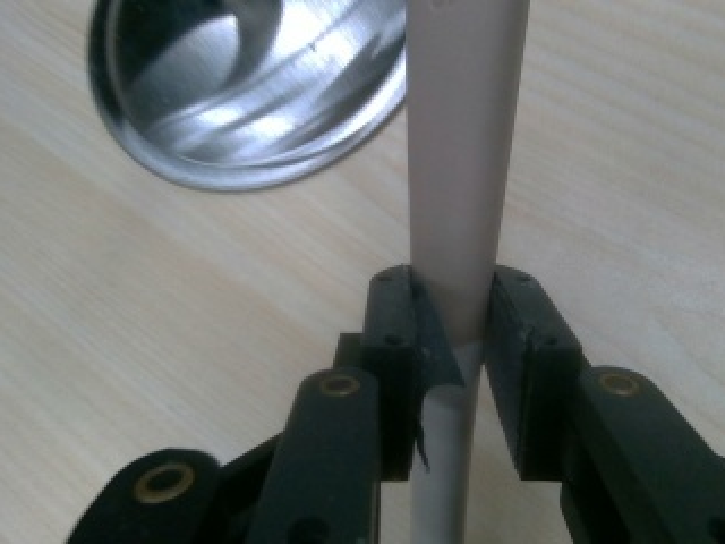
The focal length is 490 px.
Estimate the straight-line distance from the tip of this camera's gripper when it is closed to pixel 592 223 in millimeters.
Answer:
80

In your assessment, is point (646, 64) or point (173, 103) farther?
point (173, 103)

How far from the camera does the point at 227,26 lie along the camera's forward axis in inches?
7.71

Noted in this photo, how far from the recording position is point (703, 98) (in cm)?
15.7

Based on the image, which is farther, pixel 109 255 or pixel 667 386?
pixel 109 255

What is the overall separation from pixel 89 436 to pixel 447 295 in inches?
6.29

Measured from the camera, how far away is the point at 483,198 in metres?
0.079

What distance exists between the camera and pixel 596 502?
6.6cm

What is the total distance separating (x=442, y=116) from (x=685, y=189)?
126 mm

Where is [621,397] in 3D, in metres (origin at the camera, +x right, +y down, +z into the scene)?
(0.036, 0.018, 0.066)

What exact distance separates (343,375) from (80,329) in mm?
161

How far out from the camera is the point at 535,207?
0.539 ft

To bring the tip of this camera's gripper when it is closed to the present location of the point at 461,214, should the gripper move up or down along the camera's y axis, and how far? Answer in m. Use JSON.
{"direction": "up", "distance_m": 0.018}

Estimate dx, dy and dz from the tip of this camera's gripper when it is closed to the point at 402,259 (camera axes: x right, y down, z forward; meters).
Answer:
(-0.004, -0.013, 0.060)

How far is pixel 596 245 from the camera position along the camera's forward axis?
0.157 m

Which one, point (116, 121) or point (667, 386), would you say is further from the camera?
point (116, 121)

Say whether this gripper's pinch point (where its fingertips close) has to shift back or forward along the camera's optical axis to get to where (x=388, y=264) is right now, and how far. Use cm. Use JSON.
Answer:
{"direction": "forward", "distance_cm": 6.1}

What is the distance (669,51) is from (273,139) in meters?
0.145

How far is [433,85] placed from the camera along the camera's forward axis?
0.227 ft

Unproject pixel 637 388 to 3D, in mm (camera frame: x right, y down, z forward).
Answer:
(40, 17, 68)

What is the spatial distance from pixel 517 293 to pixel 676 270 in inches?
3.70

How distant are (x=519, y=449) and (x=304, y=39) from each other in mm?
168

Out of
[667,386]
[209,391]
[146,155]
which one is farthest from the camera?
[146,155]

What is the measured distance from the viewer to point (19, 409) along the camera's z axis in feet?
0.643

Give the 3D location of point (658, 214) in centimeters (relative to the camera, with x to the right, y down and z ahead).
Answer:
(9.8, -1.9, 15.4)

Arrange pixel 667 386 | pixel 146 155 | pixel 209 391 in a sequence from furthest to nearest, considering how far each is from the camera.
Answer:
1. pixel 146 155
2. pixel 209 391
3. pixel 667 386

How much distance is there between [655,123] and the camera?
0.159 metres
